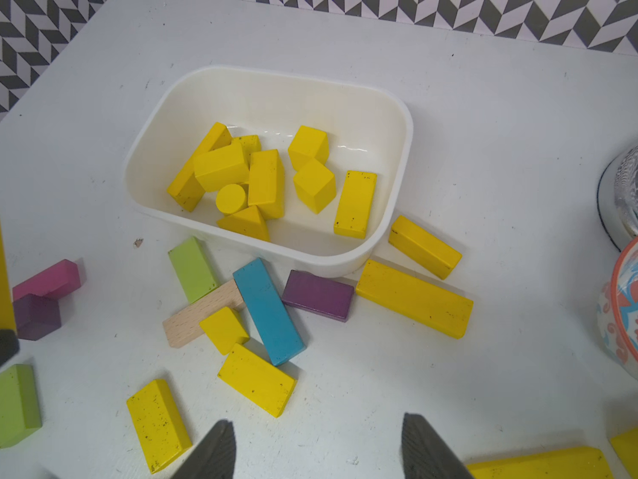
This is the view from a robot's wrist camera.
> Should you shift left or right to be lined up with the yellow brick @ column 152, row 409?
left
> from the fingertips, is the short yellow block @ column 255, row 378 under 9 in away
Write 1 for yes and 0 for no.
1
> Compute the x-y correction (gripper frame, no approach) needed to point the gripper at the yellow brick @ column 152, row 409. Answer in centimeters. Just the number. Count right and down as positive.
[-12.7, 12.1]
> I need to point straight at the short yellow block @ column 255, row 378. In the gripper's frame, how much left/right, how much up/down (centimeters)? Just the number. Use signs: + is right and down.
[-3.9, 9.5]
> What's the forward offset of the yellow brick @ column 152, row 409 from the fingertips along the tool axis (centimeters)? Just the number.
10.3
